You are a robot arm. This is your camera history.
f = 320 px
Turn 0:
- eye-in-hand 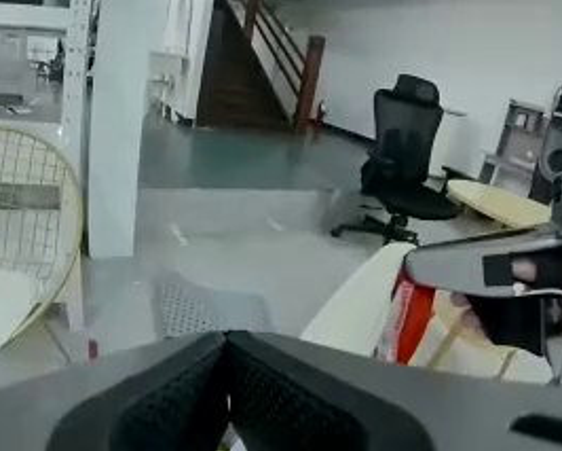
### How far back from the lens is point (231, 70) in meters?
4.28 metres

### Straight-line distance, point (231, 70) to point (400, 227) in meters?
3.47 metres

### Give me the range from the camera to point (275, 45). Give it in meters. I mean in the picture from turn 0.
4.59 metres

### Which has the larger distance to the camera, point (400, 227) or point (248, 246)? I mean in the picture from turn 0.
point (400, 227)

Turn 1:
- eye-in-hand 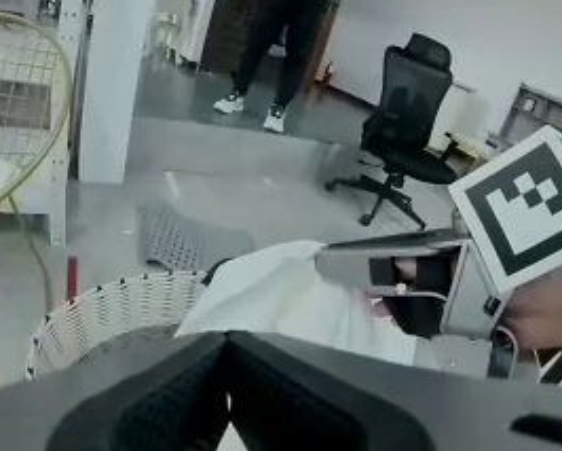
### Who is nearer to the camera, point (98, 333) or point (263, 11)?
point (98, 333)

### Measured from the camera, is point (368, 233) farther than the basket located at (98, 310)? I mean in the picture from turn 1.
yes

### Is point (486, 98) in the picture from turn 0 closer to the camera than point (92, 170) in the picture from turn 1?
no

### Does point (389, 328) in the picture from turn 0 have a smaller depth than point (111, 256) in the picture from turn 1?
yes

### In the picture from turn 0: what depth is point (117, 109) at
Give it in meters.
1.11 metres

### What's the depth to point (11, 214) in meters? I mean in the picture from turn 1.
0.94 metres

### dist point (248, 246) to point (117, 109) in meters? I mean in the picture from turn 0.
1.05 metres

